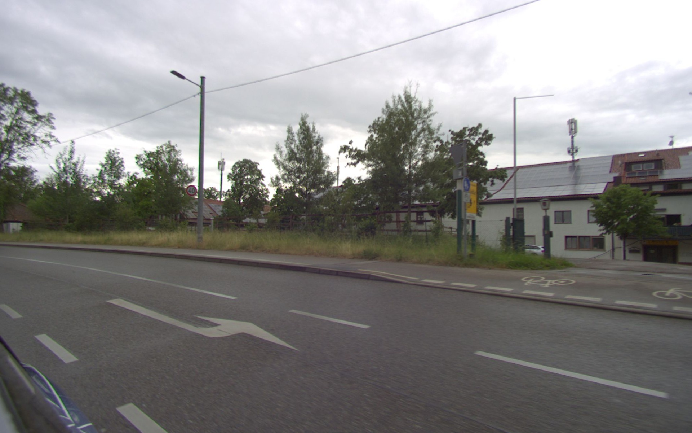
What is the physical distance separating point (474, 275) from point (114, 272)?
10.4 m

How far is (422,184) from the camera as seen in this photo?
729 inches

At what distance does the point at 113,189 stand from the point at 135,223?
4.27 metres

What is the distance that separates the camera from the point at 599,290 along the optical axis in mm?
6564

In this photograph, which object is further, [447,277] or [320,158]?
[320,158]

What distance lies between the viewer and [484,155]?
29.6m

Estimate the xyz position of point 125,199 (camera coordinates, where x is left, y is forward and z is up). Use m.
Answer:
(21.24, 35.56, 1.49)

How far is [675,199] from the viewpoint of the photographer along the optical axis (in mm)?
34701

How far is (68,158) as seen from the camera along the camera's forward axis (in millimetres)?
37810

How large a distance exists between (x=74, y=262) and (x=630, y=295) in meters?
17.3

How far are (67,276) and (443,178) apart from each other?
15.4m

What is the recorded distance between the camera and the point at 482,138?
30540 mm

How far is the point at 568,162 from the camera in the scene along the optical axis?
55.0 metres

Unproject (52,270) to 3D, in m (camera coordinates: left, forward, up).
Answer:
(9.42, 11.77, -1.77)

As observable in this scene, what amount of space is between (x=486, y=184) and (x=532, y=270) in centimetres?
2445

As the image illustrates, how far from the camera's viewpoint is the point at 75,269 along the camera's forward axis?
39.1 feet

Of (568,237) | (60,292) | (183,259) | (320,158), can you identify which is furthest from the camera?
(568,237)

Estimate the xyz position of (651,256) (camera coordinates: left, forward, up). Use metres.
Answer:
(-30.90, 35.82, -4.01)

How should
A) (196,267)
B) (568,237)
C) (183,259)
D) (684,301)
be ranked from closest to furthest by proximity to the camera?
(684,301)
(196,267)
(183,259)
(568,237)

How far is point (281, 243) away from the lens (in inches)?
666

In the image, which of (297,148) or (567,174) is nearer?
(297,148)

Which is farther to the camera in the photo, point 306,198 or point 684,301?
point 306,198

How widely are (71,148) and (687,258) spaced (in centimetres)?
6256
